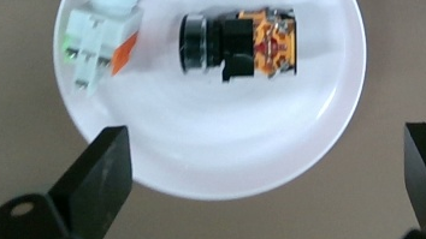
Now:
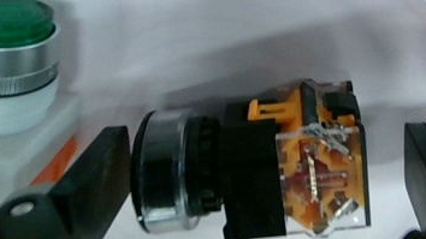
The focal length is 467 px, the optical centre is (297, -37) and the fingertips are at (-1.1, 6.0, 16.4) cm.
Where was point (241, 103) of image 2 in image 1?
[234, 14]
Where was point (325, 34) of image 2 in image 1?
out of view
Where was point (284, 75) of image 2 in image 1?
[258, 2]
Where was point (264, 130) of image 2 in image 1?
[246, 22]
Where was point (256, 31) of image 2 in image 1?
out of view
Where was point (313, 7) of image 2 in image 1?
out of view
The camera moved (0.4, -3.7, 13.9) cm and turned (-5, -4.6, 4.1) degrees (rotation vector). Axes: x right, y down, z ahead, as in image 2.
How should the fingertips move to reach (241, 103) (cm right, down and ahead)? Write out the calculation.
Match in image 1: (234, 14)
Lens distortion: small
Corrected for the turn = (234, 14) rotated by (5, 4.6, -4.1) degrees = (274, -24)
Parallax in y = -24 - 103 = -127 px
Pixels from centre = -24 - (-37) = 13 px
Depth = (focal length * move down - pixels from centre * move ahead) / parallax = (467 * (-3.7) - 13 * 13.9) / (-127) = (-1727.9 - 180.7) / (-127) = -1908.6 / (-127) = 15.0 cm
Right of the camera = (x - centre x) * depth / focal length = (241 - 297) * 15.0 / 467 = -1.8 cm
Down from the camera = (y - centre y) * depth / focal length = (103 - (-37)) * 15.0 / 467 = 4.5 cm
From the fingertips = (right, down, depth) - fingertips = (-1.8, 4.5, 15.0) - (-1.1, 6.0, 16.4) = (-0.7, -1.5, -1.4) cm
Is that point where the fingertips would close? maybe
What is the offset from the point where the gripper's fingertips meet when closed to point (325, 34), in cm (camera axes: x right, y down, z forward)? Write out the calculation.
Match in image 1: out of view, so can't triangulate
Depth by eye ≈ 14.9 cm
Right of the camera = (x - centre x) * depth / focal length = (325 - 297) * 14.9 / 467 = 0.9 cm
Down from the camera = (y - centre y) * depth / focal length = (34 - (-37)) * 14.9 / 467 = 2.3 cm
From the fingertips = (right, down, depth) - fingertips = (0.9, 2.3, 14.9) - (-1.1, 6.0, 16.4) = (2.0, -3.7, -1.5) cm
Is that point where the fingertips would close? no
